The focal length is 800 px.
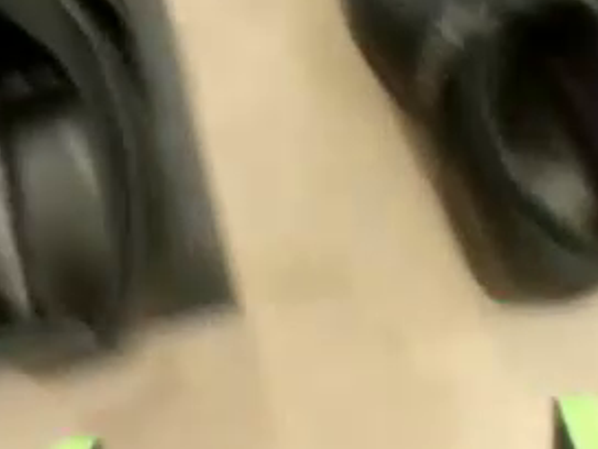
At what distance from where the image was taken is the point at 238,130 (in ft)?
1.22

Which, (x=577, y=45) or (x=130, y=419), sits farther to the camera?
(x=130, y=419)

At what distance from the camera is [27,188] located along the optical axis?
0.22 metres

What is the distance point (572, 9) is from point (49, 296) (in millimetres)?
226

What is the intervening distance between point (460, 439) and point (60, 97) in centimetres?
23.7

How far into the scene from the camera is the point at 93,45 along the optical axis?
20.7 centimetres

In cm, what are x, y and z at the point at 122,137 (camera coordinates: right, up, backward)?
(-4.8, 2.3, -21.2)

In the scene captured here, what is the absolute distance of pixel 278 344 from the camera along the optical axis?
0.35 metres

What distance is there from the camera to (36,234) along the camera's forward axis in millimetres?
214

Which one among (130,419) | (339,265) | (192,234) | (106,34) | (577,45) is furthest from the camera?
(339,265)

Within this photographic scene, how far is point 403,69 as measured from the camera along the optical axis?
1.149ft

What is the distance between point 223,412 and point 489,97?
176mm

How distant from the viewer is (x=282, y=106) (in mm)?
377

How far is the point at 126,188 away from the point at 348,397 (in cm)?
17.8

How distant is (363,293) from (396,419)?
5.9cm

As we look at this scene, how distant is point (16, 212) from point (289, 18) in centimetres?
21.4

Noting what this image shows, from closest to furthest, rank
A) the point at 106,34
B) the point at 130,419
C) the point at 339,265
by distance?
the point at 106,34 → the point at 130,419 → the point at 339,265

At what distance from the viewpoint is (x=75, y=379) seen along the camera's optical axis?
1.116ft

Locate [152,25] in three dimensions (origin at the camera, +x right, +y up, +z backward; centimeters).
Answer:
(-5.5, 7.4, -28.7)

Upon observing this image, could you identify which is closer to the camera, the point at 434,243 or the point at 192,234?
the point at 192,234

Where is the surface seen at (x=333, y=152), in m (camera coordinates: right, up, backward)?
(0.016, 0.034, -0.375)

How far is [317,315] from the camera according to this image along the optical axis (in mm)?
358

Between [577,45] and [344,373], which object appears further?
[344,373]
